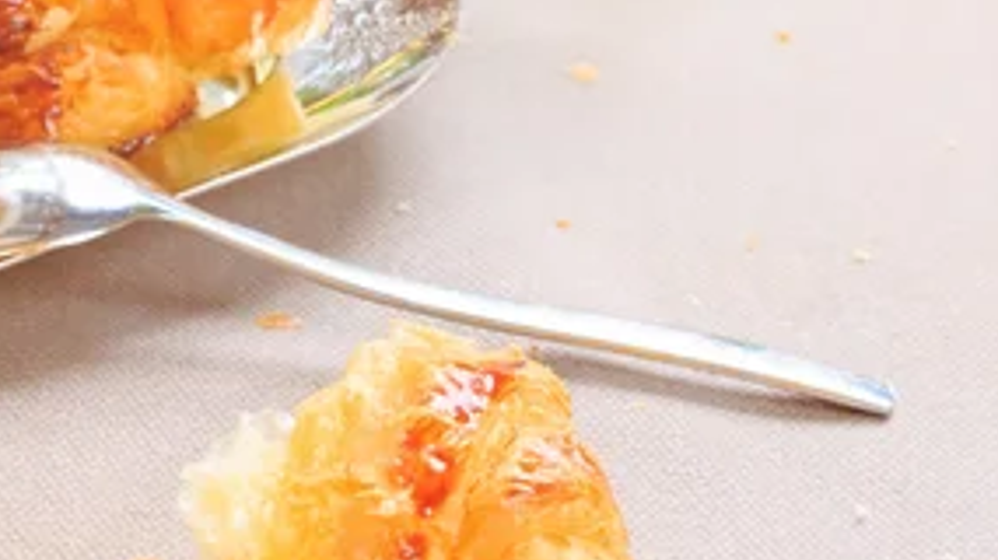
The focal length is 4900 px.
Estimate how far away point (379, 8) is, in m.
0.682
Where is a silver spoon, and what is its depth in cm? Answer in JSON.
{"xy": [117, 194], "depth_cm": 62.8}
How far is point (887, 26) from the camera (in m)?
0.707
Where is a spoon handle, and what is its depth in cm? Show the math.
Position in the image: (551, 320)
Endpoints: (152, 208), (887, 404)
Apparent size = √((887 - 152)² + (404 - 208)²) = 761 px
True size ≈ 9.5 cm
Depth = focal length · true size / apparent size = 4900 · 9.5 / 761 = 61.2 cm
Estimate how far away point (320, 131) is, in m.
0.652
